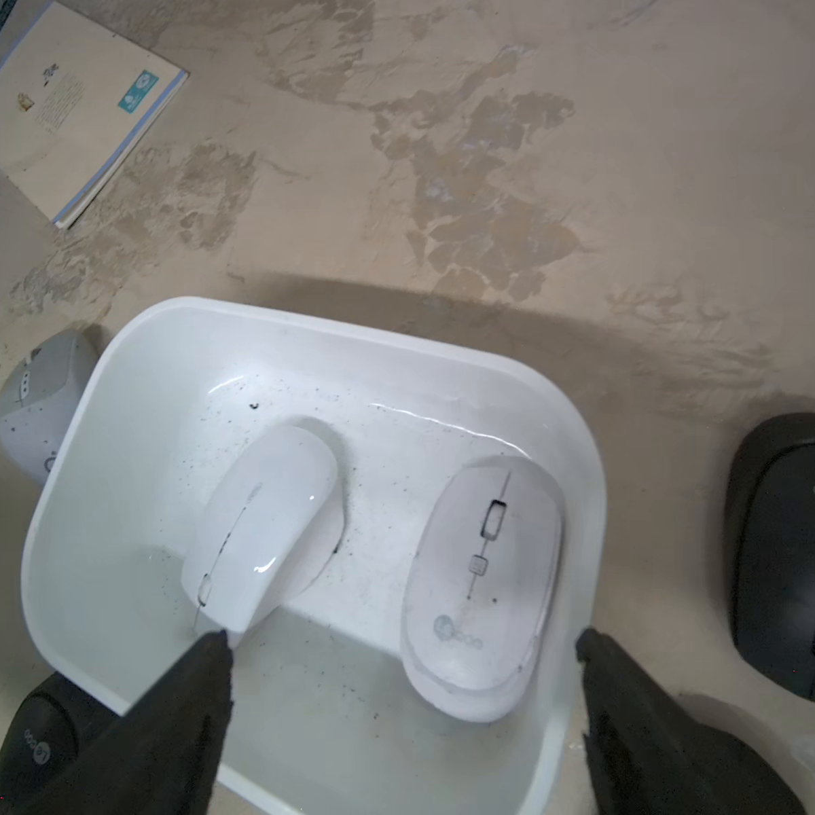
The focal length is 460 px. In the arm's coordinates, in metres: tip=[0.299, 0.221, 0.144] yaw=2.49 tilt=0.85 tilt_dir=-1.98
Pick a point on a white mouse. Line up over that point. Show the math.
White mouse: pixel (482, 575)
Spot straight below the gripper: (474, 627)
Gap right in the picture ≈ 0.004 m
Gap up in the picture ≈ 0.018 m
Picture right, in the arm's axes = (cos(yaw), sin(yaw)) = (cos(2.49), sin(2.49)) = (-0.795, 0.606)
Picture up, in the arm's axes = (-sin(yaw), cos(yaw)) = (-0.606, -0.795)
Move = gap right * picture right + gap up * picture up = 0.004 * (-0.795, 0.606) + 0.018 * (-0.606, -0.795) = (-0.014, -0.012) m
Goal = tip + move = (0.299, 0.221) + (-0.014, -0.012) = (0.285, 0.209) m
Distance to move = sqrt((-0.014)^2 + (-0.012)^2) = 0.018 m
Already lined up (within 0.02 m)? 0.018 < 0.02, so yes
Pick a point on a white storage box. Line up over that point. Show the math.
White storage box: pixel (337, 742)
Spot straight below the gripper: (474, 627)
Gap right in the picture ≈ -0.065 m
Gap up in the picture ≈ -0.046 m
Picture right, in the arm's axes = (cos(yaw), sin(yaw)) = (cos(2.49), sin(2.49)) = (-0.795, 0.606)
Picture up, in the arm's axes = (-sin(yaw), cos(yaw)) = (-0.606, -0.795)
Move = gap right * picture right + gap up * picture up = -0.065 * (-0.795, 0.606) + (-0.046) * (-0.606, -0.795) = (0.080, -0.003) m
Goal = tip + move = (0.299, 0.221) + (0.080, -0.003) = (0.379, 0.218) m
Distance to move = sqrt(0.080^2 + (-0.003)^2) = 0.080 m
Already lined up (within 0.02 m)? 0.080 >= 0.02, so no
